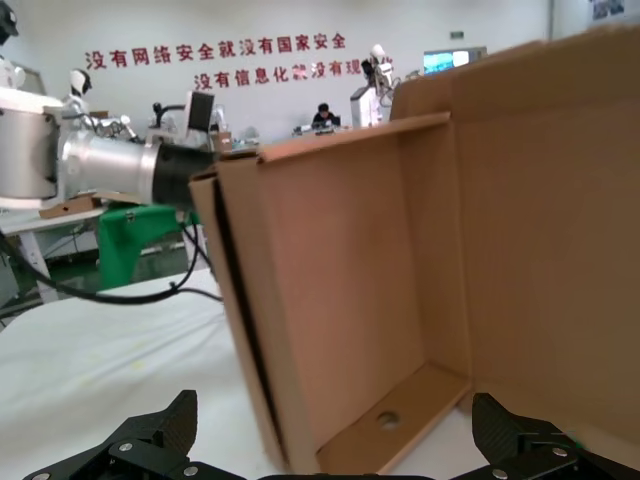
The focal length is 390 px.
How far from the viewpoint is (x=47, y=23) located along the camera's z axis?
16.332ft

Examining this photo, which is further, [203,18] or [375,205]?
[203,18]

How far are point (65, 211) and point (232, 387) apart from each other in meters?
1.36

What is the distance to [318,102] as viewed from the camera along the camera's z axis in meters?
5.63

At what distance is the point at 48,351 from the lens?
55.4cm

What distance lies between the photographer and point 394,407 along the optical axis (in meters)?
0.35

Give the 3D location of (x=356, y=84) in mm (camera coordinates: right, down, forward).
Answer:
(493, -2263, 5603)

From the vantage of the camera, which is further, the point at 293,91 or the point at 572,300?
the point at 293,91

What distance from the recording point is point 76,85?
297.0cm

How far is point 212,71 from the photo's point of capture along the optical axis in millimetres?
5379

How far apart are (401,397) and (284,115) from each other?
222.86 inches

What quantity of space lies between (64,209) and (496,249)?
1.60m

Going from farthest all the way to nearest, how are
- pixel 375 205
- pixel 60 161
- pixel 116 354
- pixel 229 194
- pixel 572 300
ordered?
pixel 116 354, pixel 60 161, pixel 375 205, pixel 572 300, pixel 229 194

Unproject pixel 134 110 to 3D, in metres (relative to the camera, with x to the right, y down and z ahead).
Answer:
(-2.605, -1.831, 5.399)

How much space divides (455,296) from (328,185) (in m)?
0.15

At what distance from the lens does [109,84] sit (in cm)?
526.8

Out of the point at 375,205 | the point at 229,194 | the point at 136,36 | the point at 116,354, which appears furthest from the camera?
the point at 136,36

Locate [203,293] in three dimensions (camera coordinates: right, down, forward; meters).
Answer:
(-0.199, 0.086, 0.658)

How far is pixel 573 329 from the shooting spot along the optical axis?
0.28 metres

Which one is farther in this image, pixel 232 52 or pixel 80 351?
pixel 232 52

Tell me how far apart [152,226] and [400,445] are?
5.289ft

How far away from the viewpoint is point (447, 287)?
35.0cm

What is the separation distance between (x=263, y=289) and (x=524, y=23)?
685.2 cm
